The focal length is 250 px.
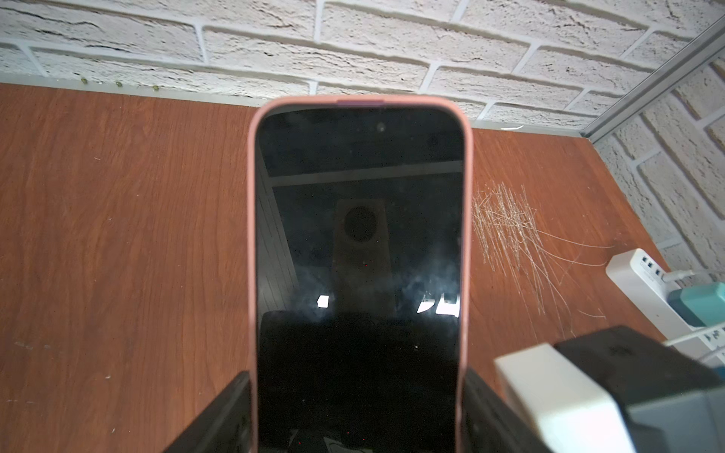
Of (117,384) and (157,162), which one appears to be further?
(157,162)

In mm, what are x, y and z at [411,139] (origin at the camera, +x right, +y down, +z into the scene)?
(18, -28, 83)

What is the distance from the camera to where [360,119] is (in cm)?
8.3

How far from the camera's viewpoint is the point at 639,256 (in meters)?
0.355

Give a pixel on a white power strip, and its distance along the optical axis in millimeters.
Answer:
(643, 282), 343 millimeters

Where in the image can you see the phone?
(359, 235)

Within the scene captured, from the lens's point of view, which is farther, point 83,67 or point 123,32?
point 83,67

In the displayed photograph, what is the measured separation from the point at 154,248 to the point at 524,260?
0.433 meters

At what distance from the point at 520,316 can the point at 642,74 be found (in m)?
0.472

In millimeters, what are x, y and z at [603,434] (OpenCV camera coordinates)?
(66, 50, 67)

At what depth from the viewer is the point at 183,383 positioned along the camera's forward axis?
208 mm

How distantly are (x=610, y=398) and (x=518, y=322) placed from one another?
10.71 inches

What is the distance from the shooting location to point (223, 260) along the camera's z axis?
253 mm

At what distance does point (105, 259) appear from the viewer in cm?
23.0

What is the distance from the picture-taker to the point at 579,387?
0.075 m

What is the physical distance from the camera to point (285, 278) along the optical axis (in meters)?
0.088

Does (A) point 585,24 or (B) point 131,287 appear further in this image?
(A) point 585,24

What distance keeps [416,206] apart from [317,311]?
49 mm

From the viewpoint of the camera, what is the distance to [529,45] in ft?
1.185
